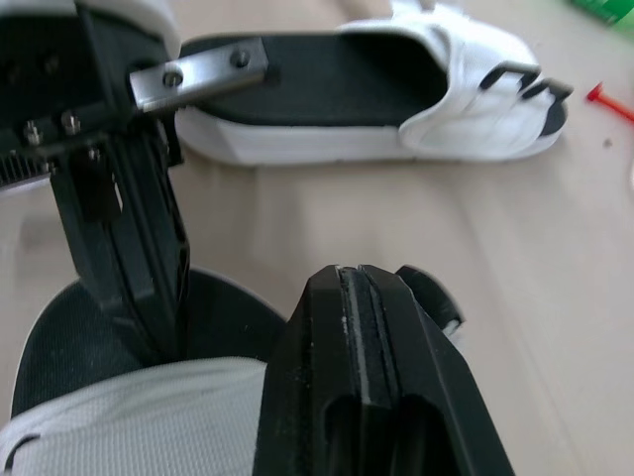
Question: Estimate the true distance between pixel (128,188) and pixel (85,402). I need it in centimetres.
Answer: 6.0 centimetres

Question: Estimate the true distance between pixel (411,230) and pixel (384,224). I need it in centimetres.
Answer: 1.6 centimetres

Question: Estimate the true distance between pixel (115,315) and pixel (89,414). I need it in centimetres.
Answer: 2.6 centimetres

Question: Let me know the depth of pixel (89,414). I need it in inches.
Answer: 4.0 inches

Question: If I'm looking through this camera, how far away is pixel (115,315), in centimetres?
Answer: 10.7 centimetres

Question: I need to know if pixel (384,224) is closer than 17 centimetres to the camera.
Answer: nope

